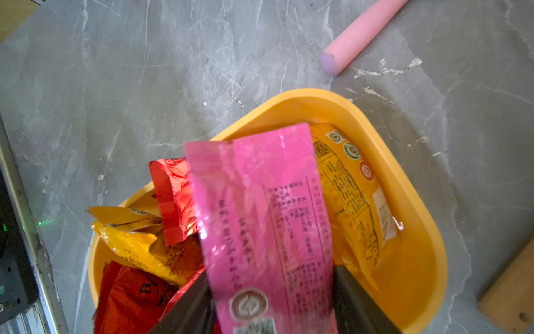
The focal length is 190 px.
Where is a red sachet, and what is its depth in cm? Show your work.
Pixel: (169, 171)
Edge pixels: (167, 159), (184, 239)
Apparent span = √((184 − 167)² + (239 − 159)²) = 82 px
True span ≈ 5.0 cm
Distance from the camera = focal length × true span ÷ apparent span = 190 × 5.0 ÷ 82 = 11.6 cm
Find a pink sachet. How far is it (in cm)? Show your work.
Pixel: (262, 216)
Edge pixels: (202, 247), (329, 226)
Apparent span = √((329 − 202)² + (247 − 226)²) = 129 px
True span ≈ 5.2 cm
Distance from the camera = focal length × true span ÷ apparent span = 190 × 5.2 ÷ 129 = 7.7 cm
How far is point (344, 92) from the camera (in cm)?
19.1
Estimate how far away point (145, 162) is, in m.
0.229
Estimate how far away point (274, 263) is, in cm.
7.5
